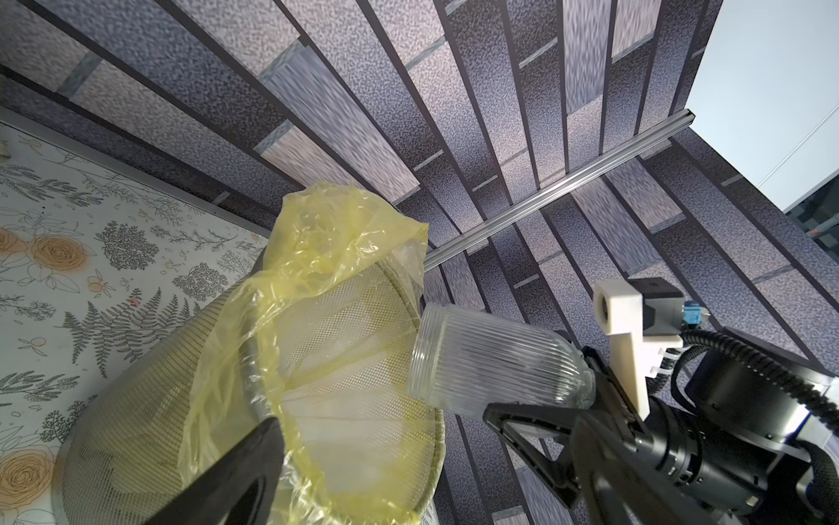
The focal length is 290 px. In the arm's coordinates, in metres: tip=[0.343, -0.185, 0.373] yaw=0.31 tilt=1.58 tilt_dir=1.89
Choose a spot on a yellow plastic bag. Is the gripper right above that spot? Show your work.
Yellow plastic bag: pixel (345, 237)
Spot straight below the gripper: below the image
Error right in the image ≈ -0.042 m
Error up in the image ≈ 0.107 m
Image right, in the arm's axes = (cos(yaw), sin(yaw)) = (cos(0.31), sin(0.31)) = (0.952, 0.305)
Image up, in the arm's axes = (-sin(yaw), cos(yaw)) = (-0.305, 0.952)
Move = error right · image right + error up · image up = -0.042 · (0.952, 0.305) + 0.107 · (-0.305, 0.952) = (-0.073, 0.089) m
Goal = tip + move = (0.343, -0.185) + (-0.073, 0.089) = (0.270, -0.096) m
Distance to move = √((-0.073)² + 0.089²) = 0.115 m
Lined up (within 0.02 m)? 0.115 ≥ 0.02, so no
